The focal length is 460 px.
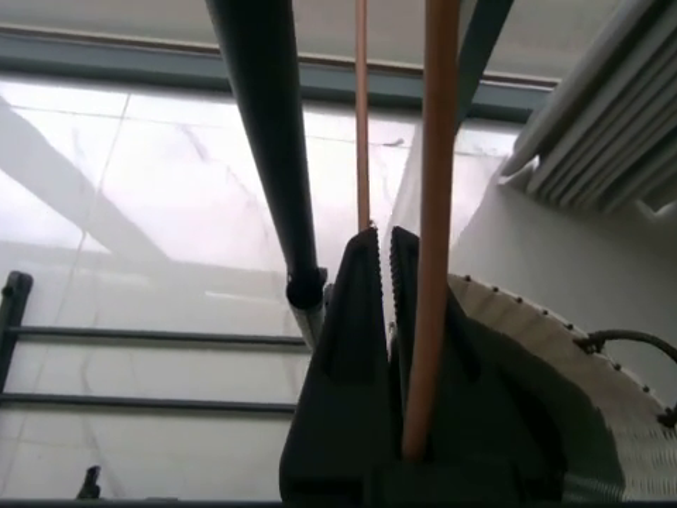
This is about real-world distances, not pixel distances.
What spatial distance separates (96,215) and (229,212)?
1.047ft

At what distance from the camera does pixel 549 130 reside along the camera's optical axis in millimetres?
994

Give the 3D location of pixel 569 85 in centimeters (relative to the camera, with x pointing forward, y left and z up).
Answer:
(87.1, -44.7, 32.6)

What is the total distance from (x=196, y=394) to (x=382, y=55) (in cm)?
92.4

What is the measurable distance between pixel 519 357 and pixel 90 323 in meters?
0.907

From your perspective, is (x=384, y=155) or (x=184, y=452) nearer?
(x=184, y=452)

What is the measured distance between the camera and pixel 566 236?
1.162 m

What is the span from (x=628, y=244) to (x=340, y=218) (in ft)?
2.440

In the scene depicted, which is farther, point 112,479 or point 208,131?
point 208,131

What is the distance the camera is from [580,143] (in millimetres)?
966

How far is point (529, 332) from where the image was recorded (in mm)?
676

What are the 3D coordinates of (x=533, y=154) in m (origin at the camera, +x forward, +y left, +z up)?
(1.099, -0.475, 0.242)

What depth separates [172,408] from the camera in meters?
0.986

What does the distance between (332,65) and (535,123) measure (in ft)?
1.727

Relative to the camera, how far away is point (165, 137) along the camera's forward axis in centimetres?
118.1

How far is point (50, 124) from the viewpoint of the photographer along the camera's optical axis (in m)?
1.176

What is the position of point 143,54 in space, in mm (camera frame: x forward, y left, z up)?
(1176, 503, 515)

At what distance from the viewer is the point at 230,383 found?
101.2 centimetres

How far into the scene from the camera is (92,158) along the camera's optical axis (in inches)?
45.43

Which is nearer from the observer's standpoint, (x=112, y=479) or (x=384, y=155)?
(x=112, y=479)

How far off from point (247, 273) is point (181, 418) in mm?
349
